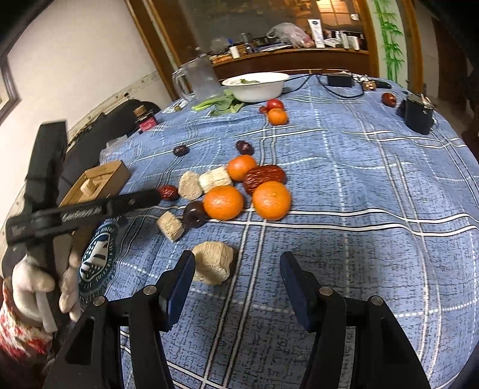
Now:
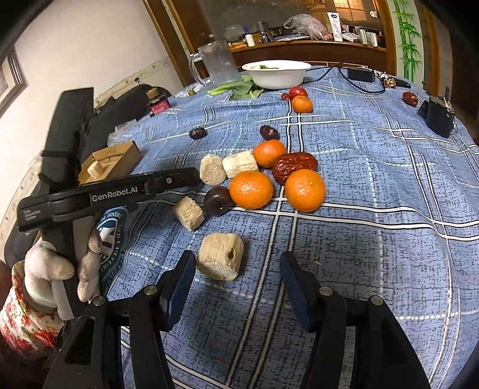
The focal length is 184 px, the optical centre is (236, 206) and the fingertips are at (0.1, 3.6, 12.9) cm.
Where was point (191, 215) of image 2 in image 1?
[171, 228]
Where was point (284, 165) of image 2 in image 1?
[252, 179]
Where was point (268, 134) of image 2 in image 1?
[242, 149]
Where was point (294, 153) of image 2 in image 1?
[263, 166]
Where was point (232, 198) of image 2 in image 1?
[206, 211]
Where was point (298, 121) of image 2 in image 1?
[273, 134]
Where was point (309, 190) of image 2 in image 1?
[272, 200]
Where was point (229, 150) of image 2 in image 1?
[208, 166]
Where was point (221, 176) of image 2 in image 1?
[197, 191]
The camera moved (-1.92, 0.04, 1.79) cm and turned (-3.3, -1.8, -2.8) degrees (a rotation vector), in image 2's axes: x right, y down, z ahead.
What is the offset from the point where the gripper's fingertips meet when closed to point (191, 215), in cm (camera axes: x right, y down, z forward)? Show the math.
In image 1: (171, 228)
Lens distortion: too large to triangulate
Estimated depth ≈ 15.3 cm
Right of the camera = (x - centre x) * depth / focal length = (191 - 236) * 15.3 / 184 = -3.7 cm
Down from the camera = (y - centre y) * depth / focal length = (215 - 206) * 15.3 / 184 = 0.7 cm
From the fingertips = (right, down, depth) - fingertips = (-3.7, 0.7, 15.3) - (0.1, 3.6, 12.9) = (-3.8, -2.9, 2.4) cm
Would closing now pinch that exact spot? no
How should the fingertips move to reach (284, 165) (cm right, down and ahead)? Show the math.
In image 1: (252, 179)
Lens distortion: too large to triangulate
Estimated depth ≈ 15.4 cm
Right of the camera ≈ 4.2 cm
Down from the camera ≈ -3.6 cm
From the fingertips = (right, down, depth) - fingertips = (4.2, -3.6, 15.4) - (0.1, 3.6, 12.9) = (4.1, -7.2, 2.5) cm
Would closing now pinch that exact spot? no
